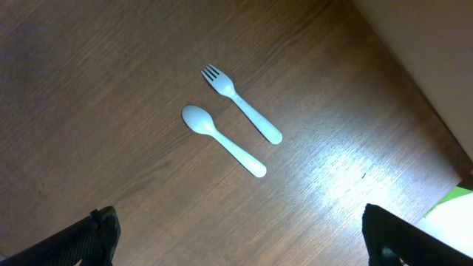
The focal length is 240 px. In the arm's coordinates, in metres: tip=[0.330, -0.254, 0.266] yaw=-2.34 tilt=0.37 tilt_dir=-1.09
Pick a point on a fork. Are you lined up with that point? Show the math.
Fork: at (216, 77)
Going straight down, the gripper lands at: (213, 141)
Gap right in the image: about 0.004 m
Gap up in the image: about 0.096 m
Image right, in the arm's axes = (cos(yaw), sin(yaw)) = (cos(-2.34), sin(-2.34)) = (-0.696, -0.718)
Image up, in the arm's axes = (-sin(yaw), cos(yaw)) = (0.718, -0.696)
Move = gap right * image right + gap up * image up = 0.004 * (-0.696, -0.718) + 0.096 * (0.718, -0.696) = (0.066, -0.070) m
Goal = tip + move = (0.330, -0.254) + (0.066, -0.070) = (0.396, -0.324) m
Distance to move = sqrt(0.066^2 + (-0.070)^2) = 0.096 m
Lined up (within 0.02 m)? 0.096 >= 0.02, so no
